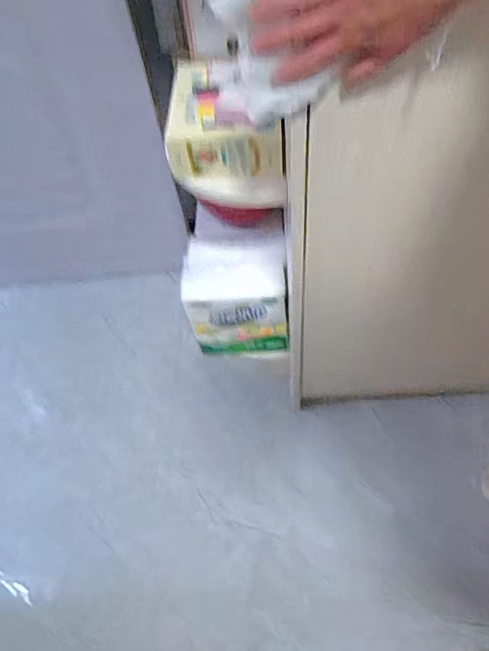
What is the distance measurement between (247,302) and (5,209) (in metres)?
0.642

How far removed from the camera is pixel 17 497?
112.2 centimetres

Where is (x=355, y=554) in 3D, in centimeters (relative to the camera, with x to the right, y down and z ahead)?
(23.1, 47.2, 97.5)

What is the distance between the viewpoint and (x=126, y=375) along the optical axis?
48.55 inches

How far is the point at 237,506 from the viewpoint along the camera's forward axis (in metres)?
1.057

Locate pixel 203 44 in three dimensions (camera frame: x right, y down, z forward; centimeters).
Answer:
(-6.7, -47.3, 80.2)

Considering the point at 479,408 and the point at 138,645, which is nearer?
the point at 138,645

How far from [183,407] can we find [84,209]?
552 millimetres

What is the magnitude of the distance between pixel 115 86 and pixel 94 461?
814 mm

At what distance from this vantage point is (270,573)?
98.1cm

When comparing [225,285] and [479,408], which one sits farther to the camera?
[479,408]

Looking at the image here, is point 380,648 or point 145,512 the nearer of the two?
point 380,648

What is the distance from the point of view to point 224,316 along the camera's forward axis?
3.363 feet

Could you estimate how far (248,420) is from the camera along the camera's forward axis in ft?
3.857

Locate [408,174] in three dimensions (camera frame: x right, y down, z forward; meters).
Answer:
(0.228, -0.209, 0.642)

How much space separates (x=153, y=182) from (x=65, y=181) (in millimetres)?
201

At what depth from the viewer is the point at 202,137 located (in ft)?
2.292

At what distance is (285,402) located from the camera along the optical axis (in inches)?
46.89

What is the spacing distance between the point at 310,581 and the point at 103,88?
108.3cm

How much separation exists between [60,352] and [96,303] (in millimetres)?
182

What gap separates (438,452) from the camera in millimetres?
1064
